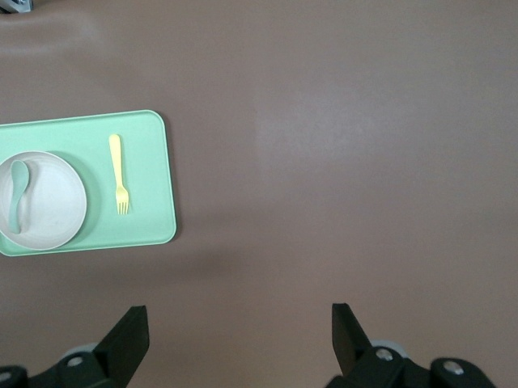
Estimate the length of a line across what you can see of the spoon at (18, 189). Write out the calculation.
True size ~ 14.4 cm
Edges: (17, 233), (20, 161)
Size in pixels = sqrt((20 - 17)**2 + (233 - 161)**2) = 72 px
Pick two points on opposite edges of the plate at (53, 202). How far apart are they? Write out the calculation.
True size ~ 19.6 cm
Edges: (43, 152), (43, 250)
Size in pixels = 250 - 152 = 98 px
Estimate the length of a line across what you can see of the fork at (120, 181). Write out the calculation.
True size ~ 15.9 cm
Edges: (114, 134), (124, 213)
Size in pixels = sqrt((124 - 114)**2 + (213 - 134)**2) = 80 px
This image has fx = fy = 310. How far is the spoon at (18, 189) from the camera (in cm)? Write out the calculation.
Distance = focal length * true size / size in pixels = 310 * 14.4 / 72 = 62.0 cm
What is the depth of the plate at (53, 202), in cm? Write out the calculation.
Distance = focal length * true size / size in pixels = 310 * 19.6 / 98 = 62.0 cm
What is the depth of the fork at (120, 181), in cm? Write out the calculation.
Distance = focal length * true size / size in pixels = 310 * 15.9 / 80 = 61.6 cm
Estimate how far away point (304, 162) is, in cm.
60.9
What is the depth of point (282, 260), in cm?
62.8
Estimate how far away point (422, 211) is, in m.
0.610
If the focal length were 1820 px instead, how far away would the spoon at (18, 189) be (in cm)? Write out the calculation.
Distance = focal length * true size / size in pixels = 1820 * 14.4 / 72 = 364.0 cm
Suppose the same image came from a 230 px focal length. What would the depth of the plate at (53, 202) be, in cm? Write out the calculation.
Distance = focal length * true size / size in pixels = 230 * 19.6 / 98 = 46.0 cm
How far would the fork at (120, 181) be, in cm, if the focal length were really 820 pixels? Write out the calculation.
Distance = focal length * true size / size in pixels = 820 * 15.9 / 80 = 163.0 cm
